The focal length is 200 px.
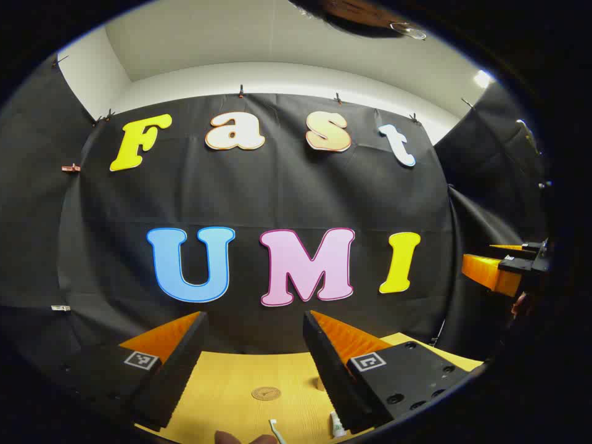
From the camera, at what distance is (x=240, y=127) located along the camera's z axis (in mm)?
681

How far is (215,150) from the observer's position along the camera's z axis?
2.132 feet

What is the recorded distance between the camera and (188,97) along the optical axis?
65.6cm

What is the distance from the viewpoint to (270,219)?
0.67 meters

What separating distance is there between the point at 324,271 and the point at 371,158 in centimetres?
57.3

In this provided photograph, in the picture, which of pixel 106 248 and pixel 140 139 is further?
pixel 140 139

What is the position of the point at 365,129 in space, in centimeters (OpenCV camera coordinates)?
(35.0, -48.7, 80.4)

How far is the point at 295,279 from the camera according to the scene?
67.1 cm

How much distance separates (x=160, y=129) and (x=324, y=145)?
69.8cm

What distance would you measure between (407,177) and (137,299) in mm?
1314

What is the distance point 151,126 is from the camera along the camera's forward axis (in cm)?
59.8

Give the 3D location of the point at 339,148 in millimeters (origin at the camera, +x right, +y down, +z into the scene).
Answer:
(192, -343, 758)

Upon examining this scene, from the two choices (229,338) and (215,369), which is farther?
(229,338)

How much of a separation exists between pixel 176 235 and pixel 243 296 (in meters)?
0.34

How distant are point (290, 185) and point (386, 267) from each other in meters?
0.55

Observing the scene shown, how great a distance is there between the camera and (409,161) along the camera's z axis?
0.84m

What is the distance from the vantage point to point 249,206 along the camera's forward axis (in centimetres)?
66.0

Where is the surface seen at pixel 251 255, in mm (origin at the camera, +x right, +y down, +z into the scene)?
(-149, 130, 644)

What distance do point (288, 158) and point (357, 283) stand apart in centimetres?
60.7

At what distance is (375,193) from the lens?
0.76m
